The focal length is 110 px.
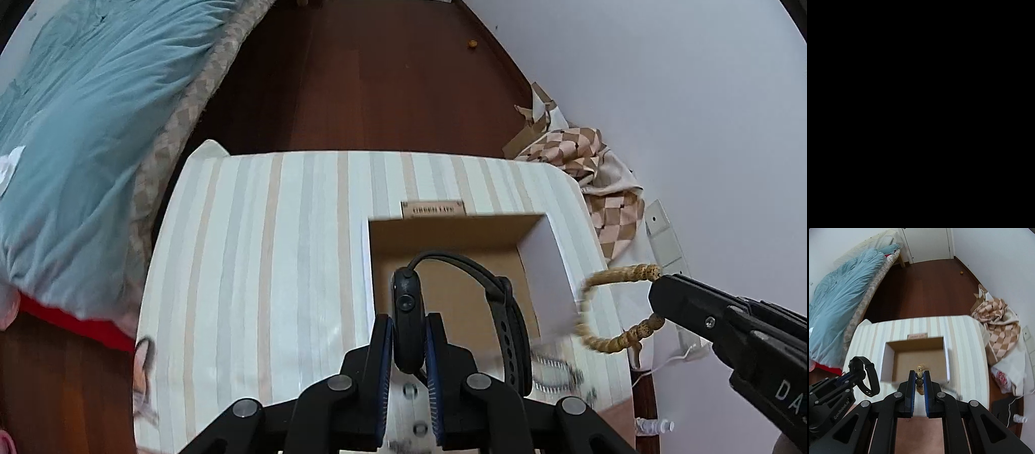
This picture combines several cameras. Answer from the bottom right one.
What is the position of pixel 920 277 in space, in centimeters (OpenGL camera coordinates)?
(-1.4, 96.4, -143.4)

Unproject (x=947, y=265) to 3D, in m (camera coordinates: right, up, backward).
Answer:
(0.460, 1.372, -1.554)

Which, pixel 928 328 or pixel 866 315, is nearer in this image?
pixel 928 328

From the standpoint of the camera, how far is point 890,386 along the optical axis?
0.312m

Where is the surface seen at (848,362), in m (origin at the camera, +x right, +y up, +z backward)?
(-0.326, -0.092, -0.390)

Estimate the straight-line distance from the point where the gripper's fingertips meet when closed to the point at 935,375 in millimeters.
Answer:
189

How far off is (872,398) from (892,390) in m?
0.082

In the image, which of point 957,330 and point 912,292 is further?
point 912,292

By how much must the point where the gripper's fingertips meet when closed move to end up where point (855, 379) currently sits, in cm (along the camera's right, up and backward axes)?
(-10.8, -2.0, -1.8)

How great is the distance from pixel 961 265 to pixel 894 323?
6.113 ft

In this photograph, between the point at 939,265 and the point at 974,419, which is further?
the point at 939,265

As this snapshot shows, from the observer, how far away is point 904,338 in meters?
0.390

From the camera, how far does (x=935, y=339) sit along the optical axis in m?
0.296

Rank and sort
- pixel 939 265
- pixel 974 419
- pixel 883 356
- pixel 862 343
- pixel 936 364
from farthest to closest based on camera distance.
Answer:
1. pixel 939 265
2. pixel 862 343
3. pixel 936 364
4. pixel 883 356
5. pixel 974 419

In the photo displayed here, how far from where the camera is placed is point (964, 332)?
35.6cm

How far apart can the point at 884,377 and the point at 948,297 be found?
3.588ft

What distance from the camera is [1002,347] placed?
0.523 m

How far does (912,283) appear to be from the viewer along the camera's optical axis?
137.9cm

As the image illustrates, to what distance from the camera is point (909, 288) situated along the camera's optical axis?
1321 millimetres

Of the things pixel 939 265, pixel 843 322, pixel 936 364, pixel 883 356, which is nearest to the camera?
pixel 883 356

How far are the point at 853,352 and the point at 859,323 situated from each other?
0.270m

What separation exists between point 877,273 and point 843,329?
69.5 cm

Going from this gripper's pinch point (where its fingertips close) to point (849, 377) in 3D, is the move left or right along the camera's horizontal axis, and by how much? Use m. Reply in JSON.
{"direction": "left", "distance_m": 0.118}

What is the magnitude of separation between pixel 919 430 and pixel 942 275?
1715mm

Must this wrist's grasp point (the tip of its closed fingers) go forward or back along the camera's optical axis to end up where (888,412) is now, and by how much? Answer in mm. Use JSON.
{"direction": "back", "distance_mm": 71}

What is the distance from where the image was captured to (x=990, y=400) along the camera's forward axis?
54.9cm

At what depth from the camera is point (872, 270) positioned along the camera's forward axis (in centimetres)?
70.0
